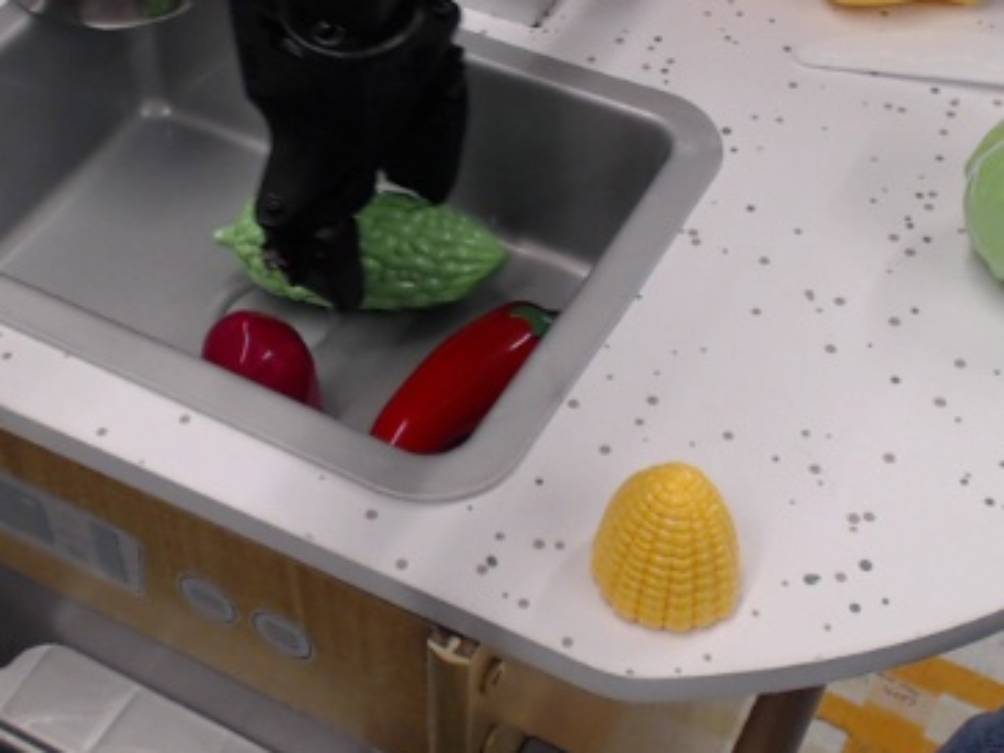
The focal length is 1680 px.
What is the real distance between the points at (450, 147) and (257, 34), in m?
0.091
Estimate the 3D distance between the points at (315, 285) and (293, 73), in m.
0.083
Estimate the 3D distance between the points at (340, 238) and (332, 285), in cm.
2.2
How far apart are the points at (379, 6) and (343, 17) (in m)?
0.013
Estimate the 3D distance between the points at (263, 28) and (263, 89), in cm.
2.9
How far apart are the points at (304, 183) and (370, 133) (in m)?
0.024
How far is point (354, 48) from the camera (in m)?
0.459
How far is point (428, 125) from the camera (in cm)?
54.4
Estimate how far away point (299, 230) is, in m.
0.499
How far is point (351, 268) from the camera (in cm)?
51.8
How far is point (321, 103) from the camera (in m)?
0.490
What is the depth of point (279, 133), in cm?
50.1
